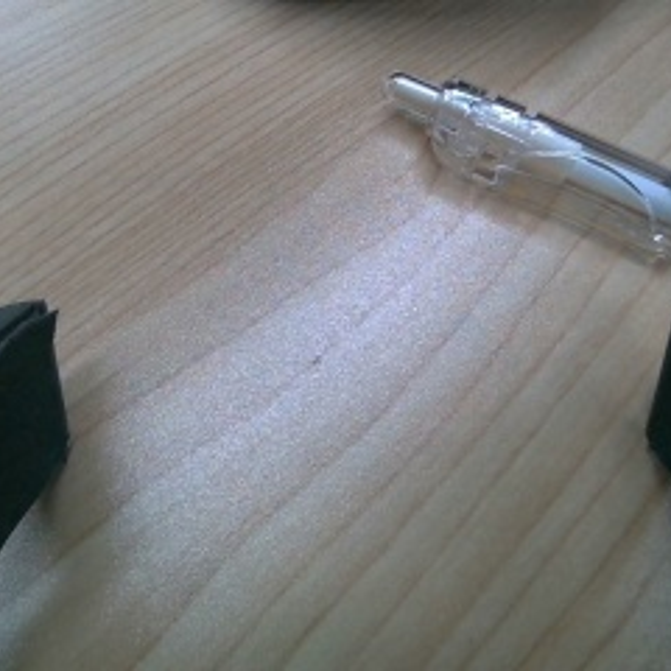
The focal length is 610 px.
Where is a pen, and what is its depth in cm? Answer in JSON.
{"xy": [582, 183], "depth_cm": 10.9}
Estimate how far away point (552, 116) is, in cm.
12.2
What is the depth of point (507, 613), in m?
0.085
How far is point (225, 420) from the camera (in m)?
0.096
